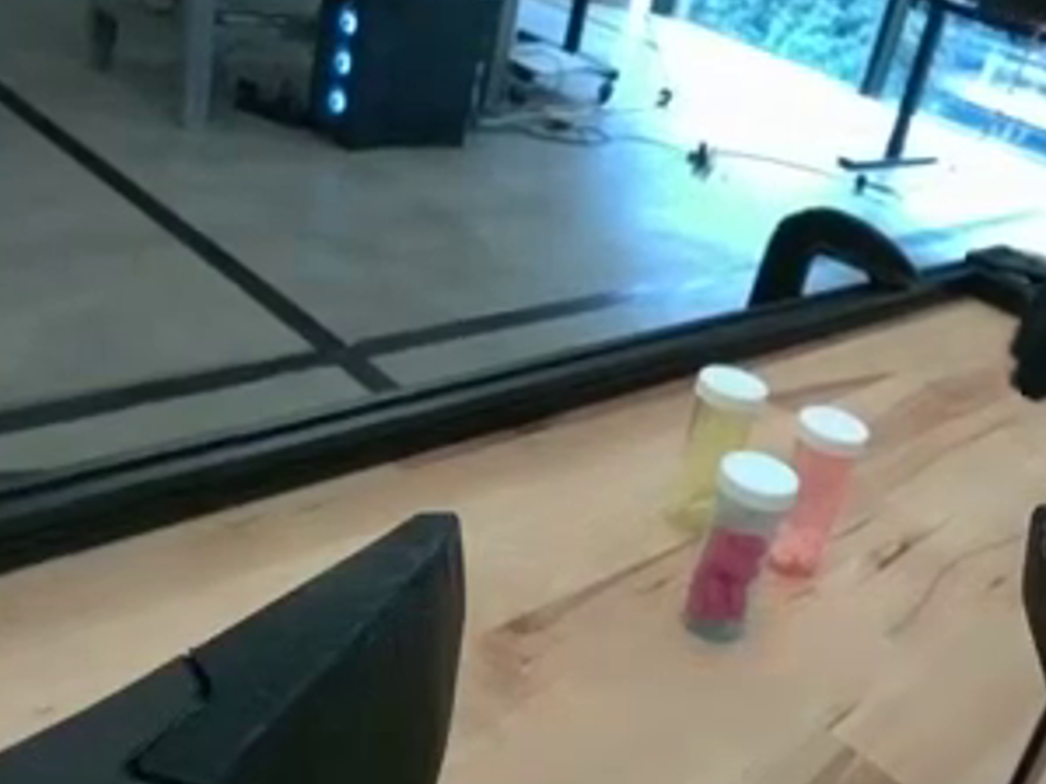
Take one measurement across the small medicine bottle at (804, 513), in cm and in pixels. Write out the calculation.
Physical span ≈ 6.6 cm
Opposite edges: (786, 571), (839, 411)
Apparent span = sqrt((839 - 786)^2 + (571 - 411)^2) = 169 px
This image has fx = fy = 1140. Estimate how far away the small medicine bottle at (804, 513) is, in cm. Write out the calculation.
Distance from the camera = focal length * physical span / apparent span = 1140 * 6.6 / 169 = 44.5 cm
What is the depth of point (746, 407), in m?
0.421
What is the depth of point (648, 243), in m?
2.809
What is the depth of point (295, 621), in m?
0.080
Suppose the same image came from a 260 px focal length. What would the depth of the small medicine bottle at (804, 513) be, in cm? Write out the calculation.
Distance from the camera = focal length * physical span / apparent span = 260 * 6.6 / 169 = 10.2 cm
